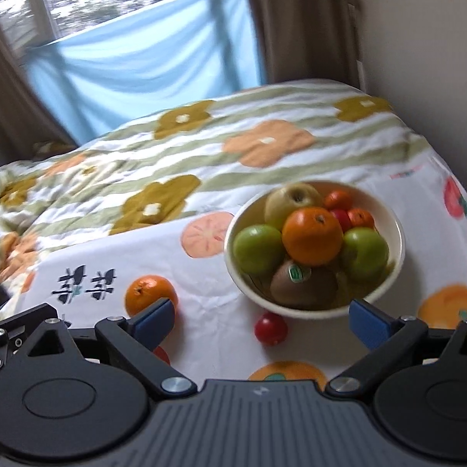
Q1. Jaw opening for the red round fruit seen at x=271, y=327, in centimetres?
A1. 3.2cm

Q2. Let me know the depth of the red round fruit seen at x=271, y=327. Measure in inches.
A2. 10.2in

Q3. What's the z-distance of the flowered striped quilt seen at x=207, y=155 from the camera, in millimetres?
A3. 882mm

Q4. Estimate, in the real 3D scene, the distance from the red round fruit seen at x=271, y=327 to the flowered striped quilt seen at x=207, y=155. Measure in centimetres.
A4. 73.1cm

